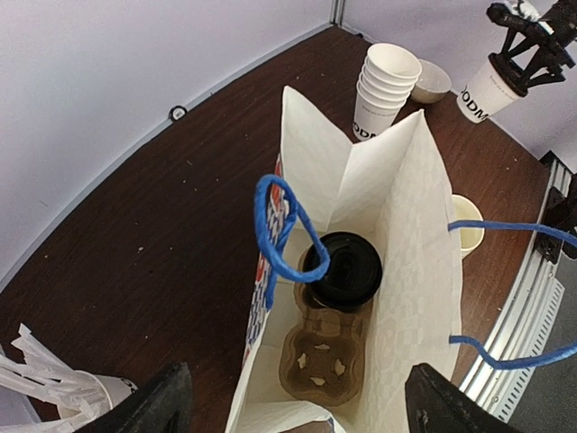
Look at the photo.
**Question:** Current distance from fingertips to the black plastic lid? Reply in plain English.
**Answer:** Estimated at 24.0 centimetres.

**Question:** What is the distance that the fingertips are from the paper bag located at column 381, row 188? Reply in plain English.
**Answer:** Estimated at 25.1 centimetres.

